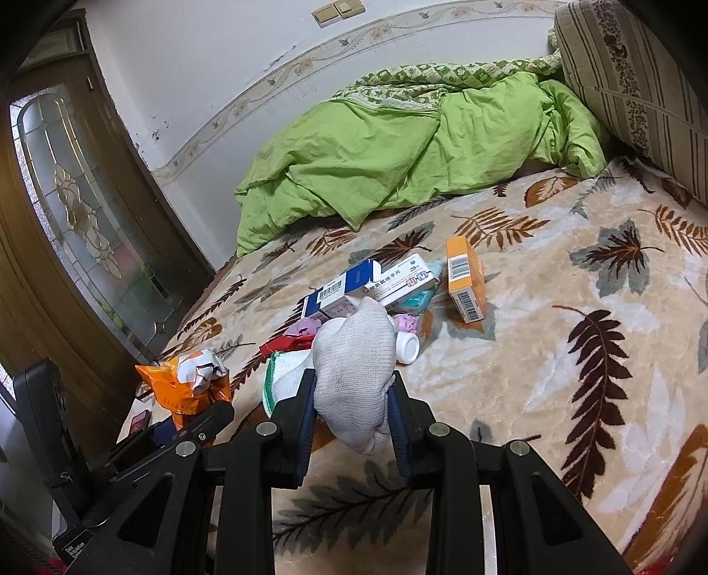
- Quick one: the orange box at [465, 279] nearer the lens than the leaf-patterned blanket at [553, 376]? True or false?
= false
- Quick one: the red wrapper at [288, 343] nearer the lens than the white sock at [354, 367]? True or false?
= false
- Quick one: the point at [567, 187] nearer the lens than the small white bottle at [407, 347]? True or false?
= false
- Quick one: the point at [409, 292] nearer the lens than the point at [225, 362]? True or false?
= true
- Quick one: the blue-and-white box at [341, 288] nearer the lens than the point at [156, 314]? True or false?
= true
- Quick one: the white medicine box at [405, 281] nearer the lens than the point at [248, 334]? True or false?
= true
- The point at [213, 107] — depth? I need it in centimeters. No need to be exact. Leave out the unit.
= 77
